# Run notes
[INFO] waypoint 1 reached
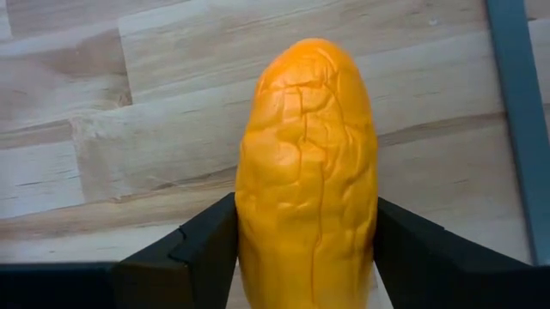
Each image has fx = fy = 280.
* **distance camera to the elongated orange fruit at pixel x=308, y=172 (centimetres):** 8.3
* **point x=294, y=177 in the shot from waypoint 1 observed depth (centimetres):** 8.3
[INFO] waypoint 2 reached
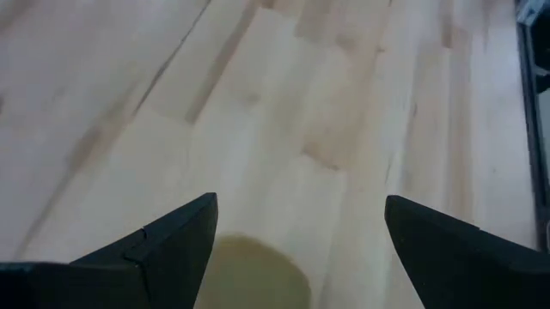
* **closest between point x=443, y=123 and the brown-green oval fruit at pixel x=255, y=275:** brown-green oval fruit at pixel x=255, y=275
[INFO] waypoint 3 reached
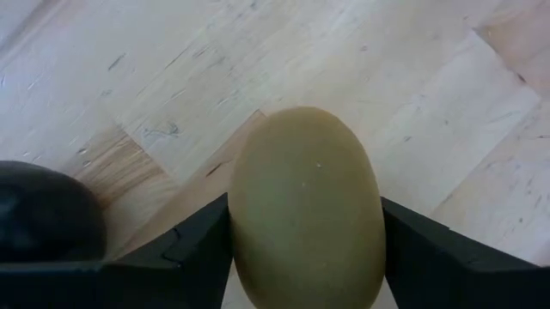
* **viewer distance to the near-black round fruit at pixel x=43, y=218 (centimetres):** 8.9
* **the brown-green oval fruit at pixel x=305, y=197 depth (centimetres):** 7.7
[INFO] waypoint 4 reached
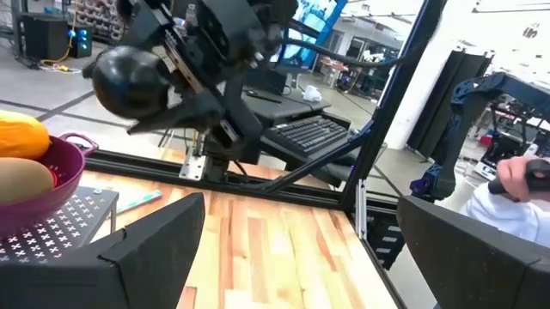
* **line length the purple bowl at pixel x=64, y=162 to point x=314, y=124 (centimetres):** 88.4
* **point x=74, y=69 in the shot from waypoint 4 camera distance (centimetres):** 360.2
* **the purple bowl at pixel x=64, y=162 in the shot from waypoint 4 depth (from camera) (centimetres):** 31.2
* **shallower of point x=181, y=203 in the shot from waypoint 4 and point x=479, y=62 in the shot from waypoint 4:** point x=181, y=203 in the shot from waypoint 4
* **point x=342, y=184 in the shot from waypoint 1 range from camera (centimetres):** 8.4
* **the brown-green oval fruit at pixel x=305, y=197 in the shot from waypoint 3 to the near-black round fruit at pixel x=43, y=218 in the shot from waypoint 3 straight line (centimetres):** 8.5
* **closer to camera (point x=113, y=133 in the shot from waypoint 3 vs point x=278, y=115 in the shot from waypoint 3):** point x=278, y=115 in the shot from waypoint 3
